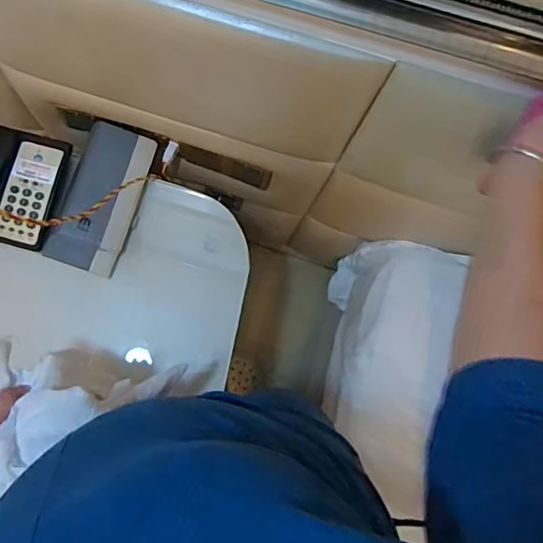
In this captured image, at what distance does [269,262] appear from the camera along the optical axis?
1.558 m

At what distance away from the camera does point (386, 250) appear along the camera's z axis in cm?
107.3

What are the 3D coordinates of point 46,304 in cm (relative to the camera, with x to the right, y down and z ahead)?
(-41.1, 5.5, 90.9)

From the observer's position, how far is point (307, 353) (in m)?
1.479

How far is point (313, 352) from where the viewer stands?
1.474 m

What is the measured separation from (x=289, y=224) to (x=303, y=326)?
0.305 meters

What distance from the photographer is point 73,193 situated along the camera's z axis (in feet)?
3.077

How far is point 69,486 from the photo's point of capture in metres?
0.314

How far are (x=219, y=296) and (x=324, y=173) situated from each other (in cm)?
29.4

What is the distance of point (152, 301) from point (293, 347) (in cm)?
62.0

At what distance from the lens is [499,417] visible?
40.6 centimetres

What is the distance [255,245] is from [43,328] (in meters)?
0.758

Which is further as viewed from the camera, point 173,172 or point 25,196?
point 173,172

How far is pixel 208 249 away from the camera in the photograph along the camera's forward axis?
976mm

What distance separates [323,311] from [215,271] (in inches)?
23.18

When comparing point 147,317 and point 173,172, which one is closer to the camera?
point 147,317

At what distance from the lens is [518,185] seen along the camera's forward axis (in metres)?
0.501

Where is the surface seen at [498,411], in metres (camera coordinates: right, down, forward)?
(0.161, 0.097, 0.411)

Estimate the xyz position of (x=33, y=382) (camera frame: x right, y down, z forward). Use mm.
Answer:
(-259, 116, 551)

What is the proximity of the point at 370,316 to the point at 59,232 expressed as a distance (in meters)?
0.607
